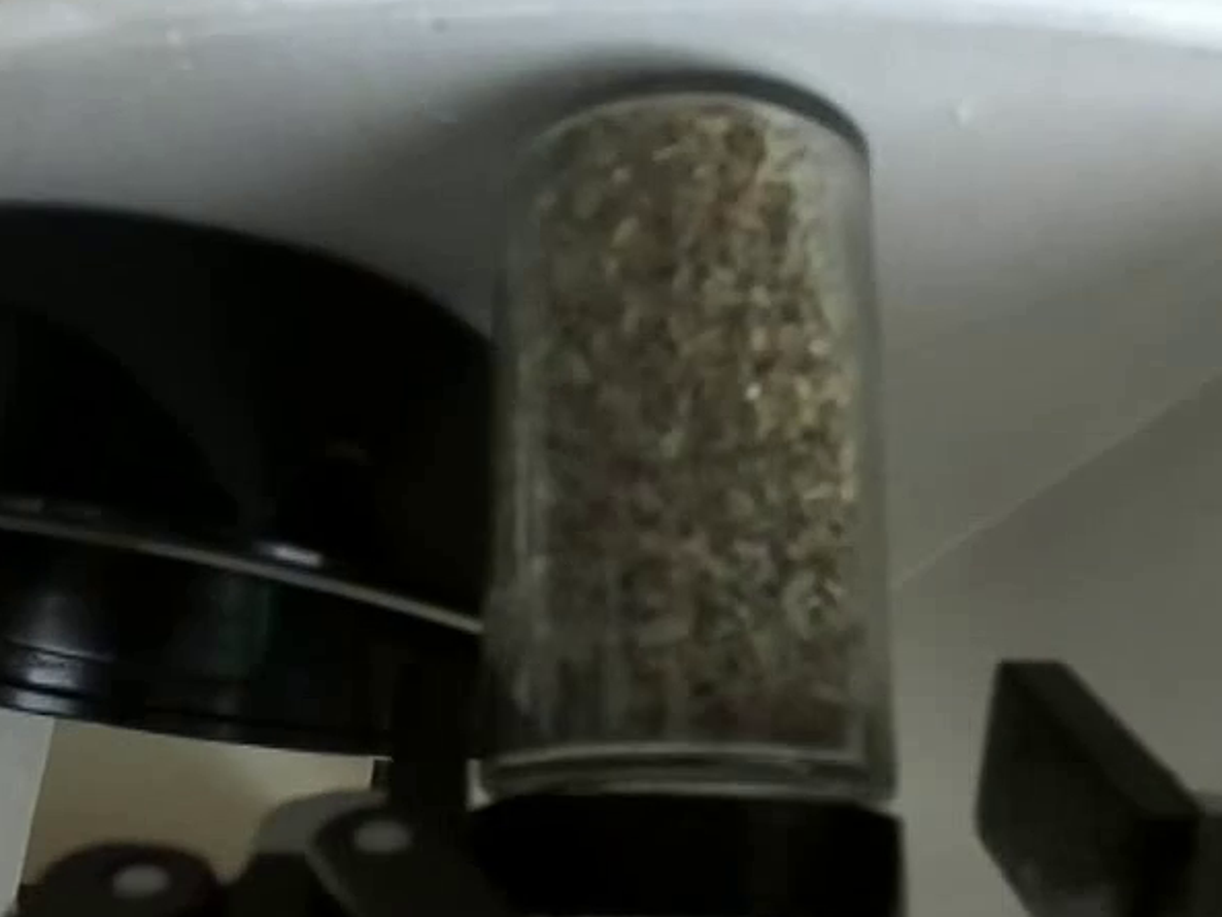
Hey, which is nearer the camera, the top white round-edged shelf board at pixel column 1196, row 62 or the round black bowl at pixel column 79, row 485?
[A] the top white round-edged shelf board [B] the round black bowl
[A]
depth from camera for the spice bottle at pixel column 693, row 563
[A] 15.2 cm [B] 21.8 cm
[A]
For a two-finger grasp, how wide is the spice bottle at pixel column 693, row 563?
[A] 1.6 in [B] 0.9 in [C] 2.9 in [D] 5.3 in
[A]
